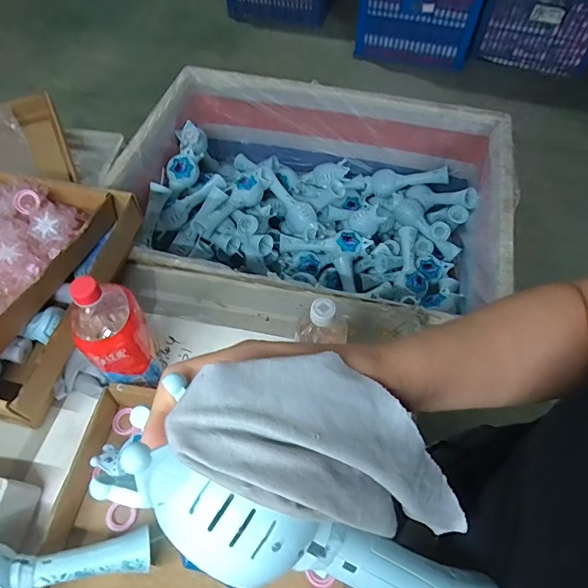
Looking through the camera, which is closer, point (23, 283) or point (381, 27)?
point (23, 283)

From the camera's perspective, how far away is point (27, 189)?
0.676 metres

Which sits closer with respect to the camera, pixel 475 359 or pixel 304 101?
pixel 475 359

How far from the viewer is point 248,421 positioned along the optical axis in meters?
0.179

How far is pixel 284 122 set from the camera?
47.82 inches

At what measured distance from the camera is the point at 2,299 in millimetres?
573

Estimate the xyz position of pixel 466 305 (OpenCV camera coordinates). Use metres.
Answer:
(0.402, 0.028, 1.013)

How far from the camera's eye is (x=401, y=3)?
224.9cm

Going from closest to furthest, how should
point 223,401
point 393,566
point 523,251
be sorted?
point 223,401 → point 393,566 → point 523,251

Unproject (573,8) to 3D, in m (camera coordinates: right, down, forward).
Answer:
(1.308, -1.336, 2.040)

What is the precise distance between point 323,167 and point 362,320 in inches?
27.13

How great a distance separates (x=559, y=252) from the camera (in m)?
1.721

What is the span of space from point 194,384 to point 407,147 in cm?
114.3

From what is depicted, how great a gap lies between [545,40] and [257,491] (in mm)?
2777

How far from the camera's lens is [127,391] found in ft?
1.942

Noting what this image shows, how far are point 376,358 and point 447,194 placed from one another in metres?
1.016

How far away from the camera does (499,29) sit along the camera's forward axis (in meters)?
2.276

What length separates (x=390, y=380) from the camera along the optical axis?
0.725 ft

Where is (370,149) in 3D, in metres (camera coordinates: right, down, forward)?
(0.212, -0.402, 1.209)

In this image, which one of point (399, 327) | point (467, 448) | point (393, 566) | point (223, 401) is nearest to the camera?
point (223, 401)

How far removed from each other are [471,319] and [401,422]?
10.7 centimetres

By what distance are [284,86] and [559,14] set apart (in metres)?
1.841

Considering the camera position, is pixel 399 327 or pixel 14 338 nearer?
pixel 14 338
